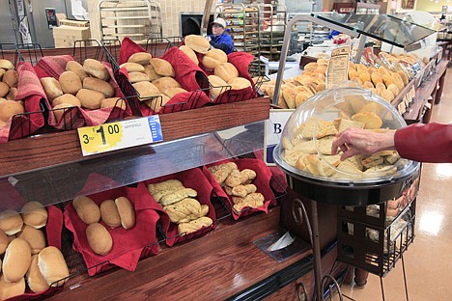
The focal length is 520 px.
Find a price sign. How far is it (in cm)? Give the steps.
Location: (120, 135)
Endpoints: (80, 142), (160, 127)
Size in the image = sqrt((160 - 80)^2 + (142 - 127)^2) = 81 px
Actual size ≈ 26.0 cm
Depth = focal length * actual size / size in the image = 520 * 26.0 / 81 = 166.9 cm
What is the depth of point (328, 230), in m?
2.306
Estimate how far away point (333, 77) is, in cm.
249.5
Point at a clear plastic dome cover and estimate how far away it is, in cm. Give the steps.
Location: (324, 130)
Endpoints: (281, 137), (405, 125)
Size in the image = sqrt((405 - 281)^2 + (137 - 125)^2) = 125 px
Actual size ≈ 47.0 cm
Depth = focal length * actual size / size in the image = 520 * 47.0 / 125 = 195.5 cm
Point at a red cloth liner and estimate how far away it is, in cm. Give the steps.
Location: (119, 234)
Endpoints: (85, 261), (148, 192)
Size in the image = sqrt((148 - 85)^2 + (261 - 192)^2) = 93 px
Actual size ≈ 33.3 cm
Depth = focal length * actual size / size in the image = 520 * 33.3 / 93 = 186.2 cm
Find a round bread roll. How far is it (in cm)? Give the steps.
Location: (52, 266)
Endpoints: (46, 247), (59, 286)
Size in the image = sqrt((59 - 46)^2 + (286 - 247)^2) = 41 px
Actual size ≈ 13.0 cm
Depth = focal length * actual size / size in the image = 520 * 13.0 / 41 = 164.9 cm
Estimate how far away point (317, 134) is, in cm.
195.3
